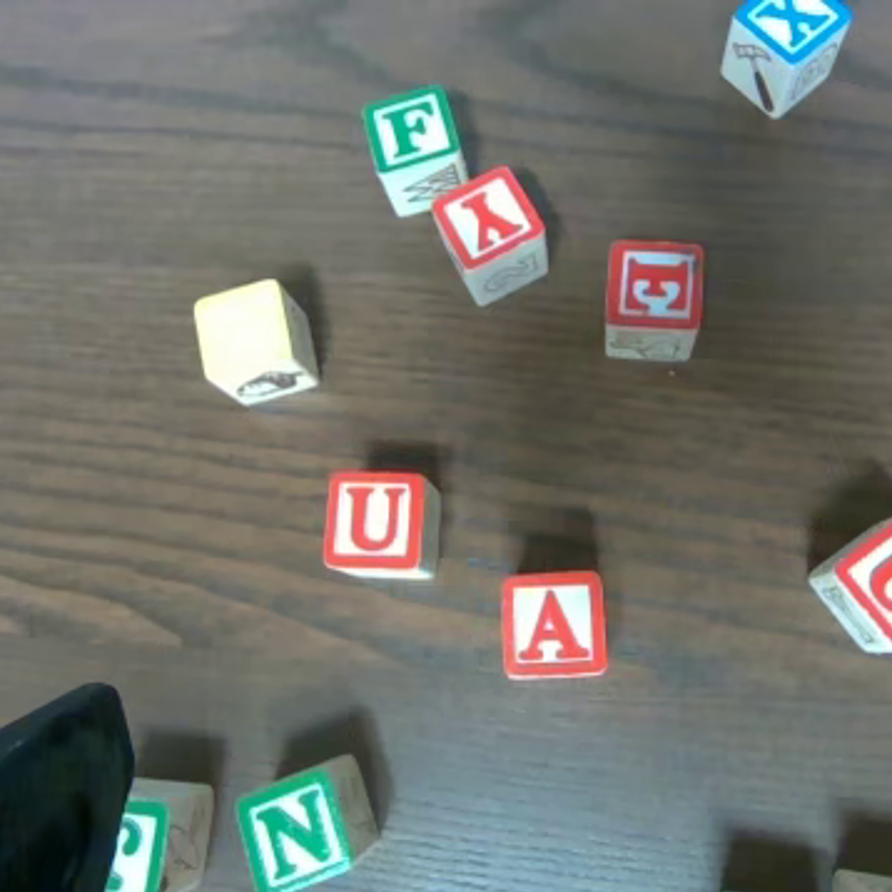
Query: Would pushing the blue-faced cube @ 793,58 toward the gripper mean moving it leftward in the camera's view?
Result: yes
Query: In an unmirrored copy of the camera image, which side of the green-lettered block @ 417,150 would the blue-faced cube @ 793,58 appear on: right or left?
Result: right
